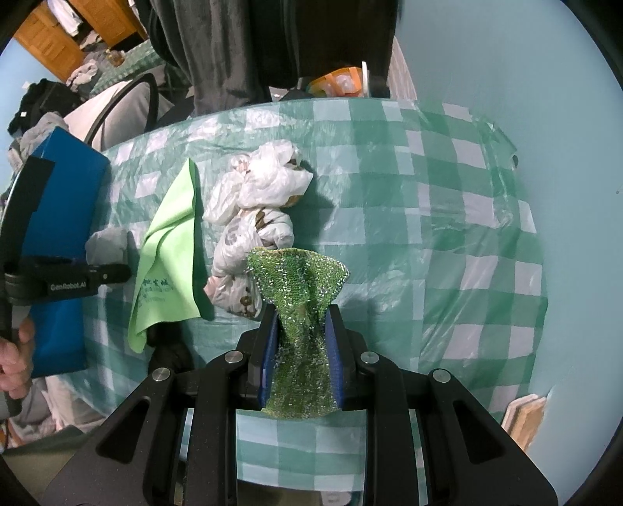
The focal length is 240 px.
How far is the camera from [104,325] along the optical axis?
20.7cm

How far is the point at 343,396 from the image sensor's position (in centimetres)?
6.4

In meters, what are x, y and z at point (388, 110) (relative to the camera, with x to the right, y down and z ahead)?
(0.087, -0.141, 0.198)

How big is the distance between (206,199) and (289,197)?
0.10 meters

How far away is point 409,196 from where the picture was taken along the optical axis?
7.14 inches

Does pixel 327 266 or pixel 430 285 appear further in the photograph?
pixel 430 285

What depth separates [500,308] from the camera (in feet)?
0.49

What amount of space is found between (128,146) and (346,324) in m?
0.35

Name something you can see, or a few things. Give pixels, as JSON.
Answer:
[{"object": "glittery green mesh scrubber", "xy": [300, 280]}]

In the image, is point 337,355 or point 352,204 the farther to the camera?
point 352,204

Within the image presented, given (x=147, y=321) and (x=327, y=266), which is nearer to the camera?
(x=327, y=266)

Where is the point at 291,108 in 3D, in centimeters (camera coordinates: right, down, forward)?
(-1.0, -14.7, 21.5)

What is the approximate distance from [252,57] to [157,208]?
369 mm

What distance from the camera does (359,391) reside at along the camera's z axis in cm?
6.5

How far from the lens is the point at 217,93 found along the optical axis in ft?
1.52

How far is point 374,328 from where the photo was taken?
0.547 feet

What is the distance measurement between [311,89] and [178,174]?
0.70 m

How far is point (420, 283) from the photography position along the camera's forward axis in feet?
0.55
